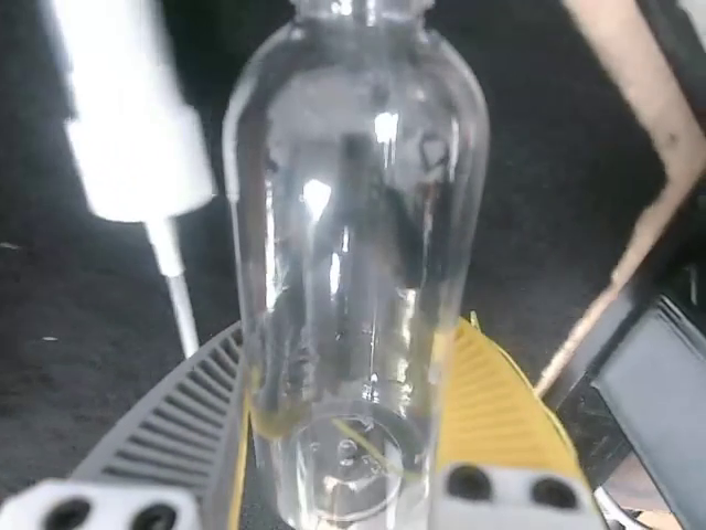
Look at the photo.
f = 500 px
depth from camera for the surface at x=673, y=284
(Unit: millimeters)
138 millimeters.
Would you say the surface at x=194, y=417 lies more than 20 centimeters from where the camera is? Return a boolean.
False
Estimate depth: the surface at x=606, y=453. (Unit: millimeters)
178 millimeters.
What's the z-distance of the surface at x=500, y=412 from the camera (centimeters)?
12.3 centimeters.
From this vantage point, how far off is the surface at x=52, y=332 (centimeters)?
14.9 centimeters.
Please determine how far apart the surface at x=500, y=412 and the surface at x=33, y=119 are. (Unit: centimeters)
13.2 centimeters.
